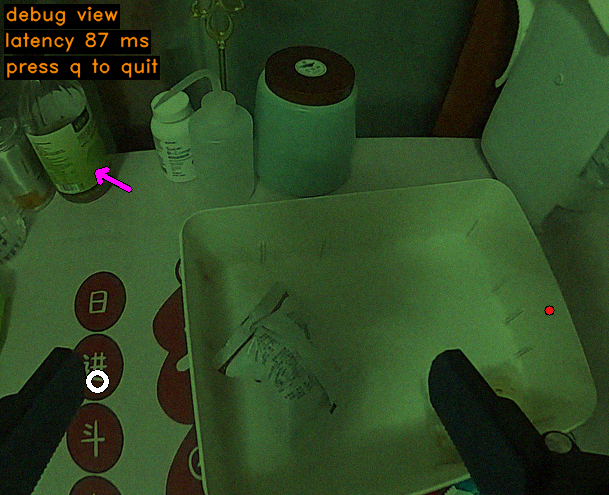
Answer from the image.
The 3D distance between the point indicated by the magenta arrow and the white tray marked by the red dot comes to 46.7 centimetres.
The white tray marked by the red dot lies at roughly 32.0 centimetres from the camera.
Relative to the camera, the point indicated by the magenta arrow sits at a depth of 39.3 centimetres.
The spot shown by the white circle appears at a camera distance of 31.7 centimetres.
